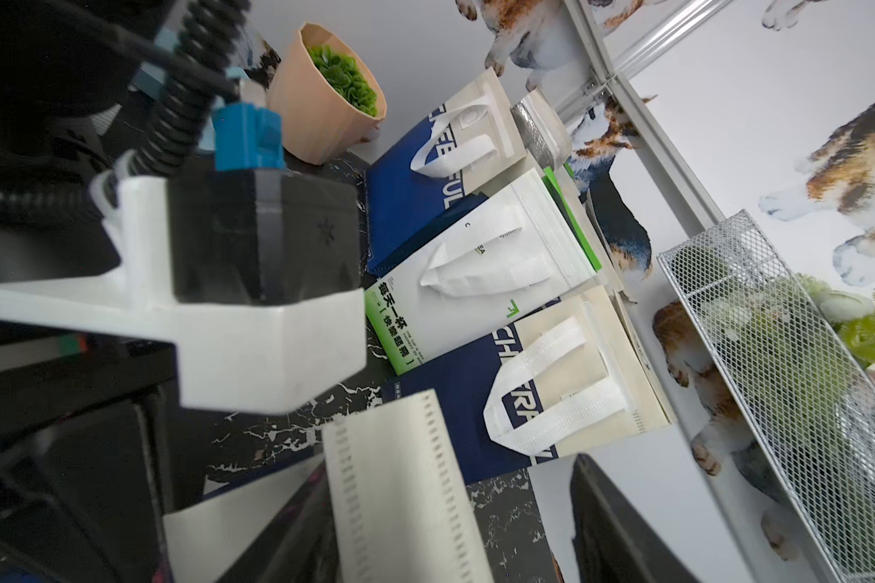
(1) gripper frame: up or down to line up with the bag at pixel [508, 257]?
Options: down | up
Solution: down
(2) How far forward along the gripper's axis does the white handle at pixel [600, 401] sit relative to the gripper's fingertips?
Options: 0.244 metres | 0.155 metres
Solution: 0.155 metres
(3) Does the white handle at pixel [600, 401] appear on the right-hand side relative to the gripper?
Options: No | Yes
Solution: Yes
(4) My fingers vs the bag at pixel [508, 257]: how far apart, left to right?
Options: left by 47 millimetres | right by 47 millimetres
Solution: right by 47 millimetres
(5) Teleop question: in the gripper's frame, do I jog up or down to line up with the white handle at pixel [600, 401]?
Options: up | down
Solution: down
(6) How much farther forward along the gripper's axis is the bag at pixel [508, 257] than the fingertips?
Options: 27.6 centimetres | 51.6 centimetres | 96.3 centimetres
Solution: 27.6 centimetres
